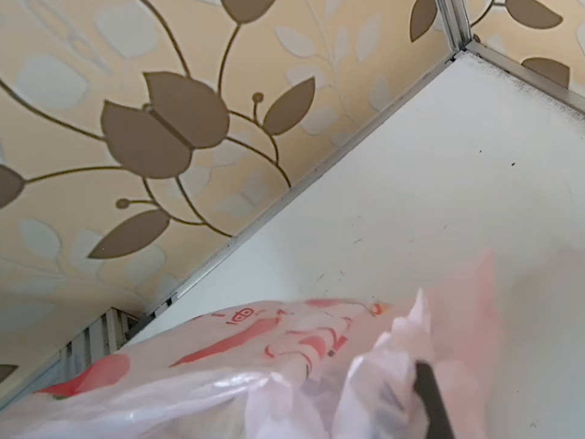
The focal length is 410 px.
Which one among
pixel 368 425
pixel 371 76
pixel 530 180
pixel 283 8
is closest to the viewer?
pixel 368 425

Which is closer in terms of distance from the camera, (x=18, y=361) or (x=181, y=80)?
(x=181, y=80)

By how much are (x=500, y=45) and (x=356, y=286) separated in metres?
0.429

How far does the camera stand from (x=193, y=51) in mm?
572

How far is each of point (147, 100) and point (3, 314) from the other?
35.7cm

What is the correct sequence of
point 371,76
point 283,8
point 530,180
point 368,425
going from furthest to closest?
point 371,76 > point 283,8 > point 530,180 > point 368,425

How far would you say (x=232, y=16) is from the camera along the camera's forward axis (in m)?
0.555

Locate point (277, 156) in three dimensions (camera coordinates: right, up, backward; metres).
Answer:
(-0.020, 0.102, -0.719)

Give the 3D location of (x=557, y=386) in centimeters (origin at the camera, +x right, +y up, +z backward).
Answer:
(25.4, -15.4, -36.6)

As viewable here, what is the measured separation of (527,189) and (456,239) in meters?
0.111

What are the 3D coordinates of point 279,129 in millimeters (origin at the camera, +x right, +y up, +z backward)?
(-16, 141, -688)

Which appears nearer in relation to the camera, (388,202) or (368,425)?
(368,425)

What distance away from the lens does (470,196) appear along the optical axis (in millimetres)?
510

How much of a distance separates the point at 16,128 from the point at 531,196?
0.626m

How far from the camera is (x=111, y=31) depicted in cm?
53.3

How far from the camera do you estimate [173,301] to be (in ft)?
2.387

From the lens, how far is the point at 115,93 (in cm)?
58.1

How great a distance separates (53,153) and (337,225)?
368mm

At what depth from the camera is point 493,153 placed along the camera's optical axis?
1.705ft

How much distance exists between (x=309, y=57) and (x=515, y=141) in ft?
1.101

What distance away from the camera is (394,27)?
63.7 centimetres

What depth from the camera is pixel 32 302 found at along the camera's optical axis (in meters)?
0.734

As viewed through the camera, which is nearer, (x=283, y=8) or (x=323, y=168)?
(x=283, y=8)
